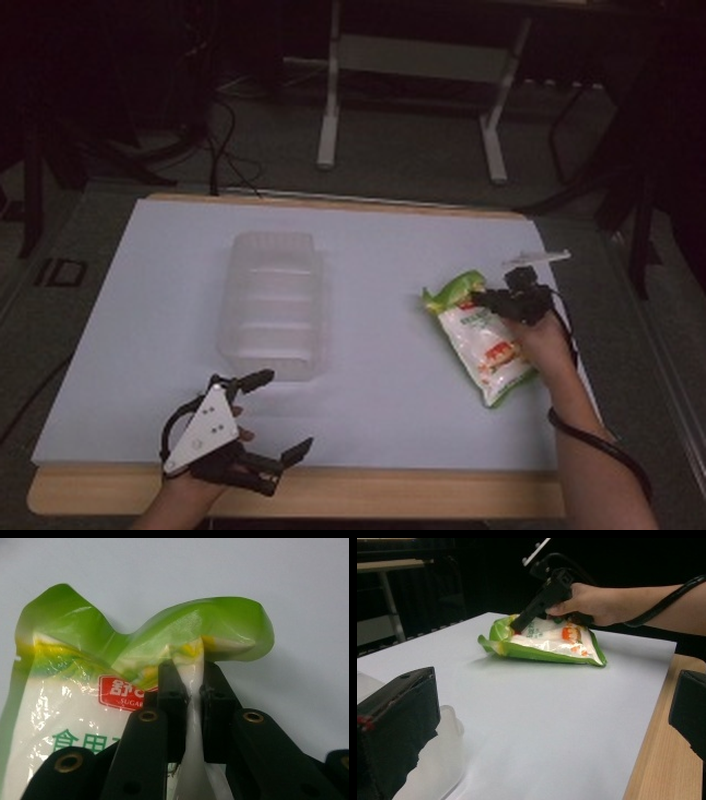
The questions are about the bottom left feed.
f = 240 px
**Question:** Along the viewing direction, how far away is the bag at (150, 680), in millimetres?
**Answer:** 98 millimetres.

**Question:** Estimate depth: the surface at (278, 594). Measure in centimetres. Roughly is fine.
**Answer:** 18 centimetres.

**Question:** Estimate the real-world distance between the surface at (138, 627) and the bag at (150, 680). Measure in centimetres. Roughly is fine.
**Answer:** 9 centimetres.

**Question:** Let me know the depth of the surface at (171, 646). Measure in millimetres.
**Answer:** 107 millimetres.

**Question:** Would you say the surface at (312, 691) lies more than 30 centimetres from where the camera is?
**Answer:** No.

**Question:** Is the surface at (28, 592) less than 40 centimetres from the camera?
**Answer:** Yes.

